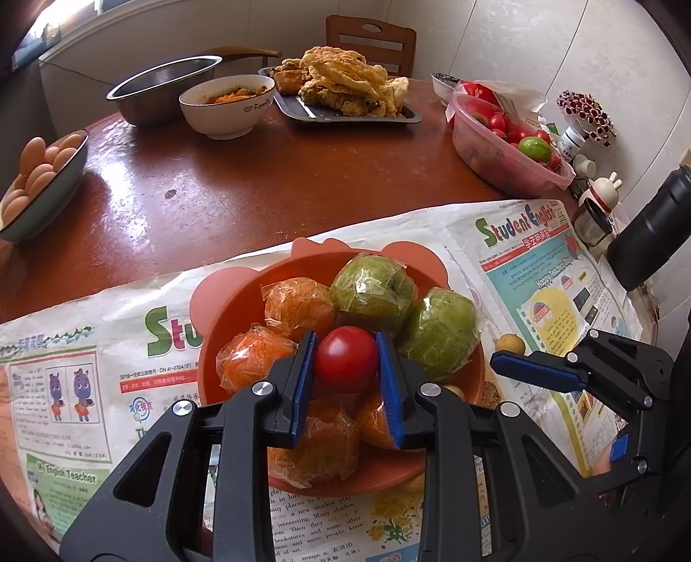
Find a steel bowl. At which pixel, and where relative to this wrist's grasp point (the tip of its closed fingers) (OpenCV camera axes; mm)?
(160, 93), offset (-231, -263, 81)

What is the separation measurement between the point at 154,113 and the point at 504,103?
1.764 feet

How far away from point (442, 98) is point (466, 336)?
1.680 ft

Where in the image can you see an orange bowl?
(225,345)

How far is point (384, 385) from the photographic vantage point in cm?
9.3

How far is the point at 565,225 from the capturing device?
28.8 centimetres

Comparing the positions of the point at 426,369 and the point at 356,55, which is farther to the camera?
the point at 356,55

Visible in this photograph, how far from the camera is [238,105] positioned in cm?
20.8

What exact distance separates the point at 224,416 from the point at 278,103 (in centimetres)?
34.7

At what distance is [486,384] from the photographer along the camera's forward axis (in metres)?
0.157

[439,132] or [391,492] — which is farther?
[439,132]

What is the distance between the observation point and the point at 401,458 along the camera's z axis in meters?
0.111

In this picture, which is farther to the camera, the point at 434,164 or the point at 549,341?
the point at 434,164

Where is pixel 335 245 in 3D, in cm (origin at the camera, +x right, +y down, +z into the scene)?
(-0.6, -1.9, 16.4)

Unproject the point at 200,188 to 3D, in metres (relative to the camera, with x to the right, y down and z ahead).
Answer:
(-0.133, -0.082, 0.210)

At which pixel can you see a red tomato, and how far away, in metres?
(346, 358), 0.102 metres

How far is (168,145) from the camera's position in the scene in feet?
0.799

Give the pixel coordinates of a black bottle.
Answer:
(656, 232)

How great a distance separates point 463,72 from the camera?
2.326 feet

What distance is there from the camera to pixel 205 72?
9.32 inches

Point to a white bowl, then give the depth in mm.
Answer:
(229, 107), 205 mm

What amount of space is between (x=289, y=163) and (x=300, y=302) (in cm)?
17.6
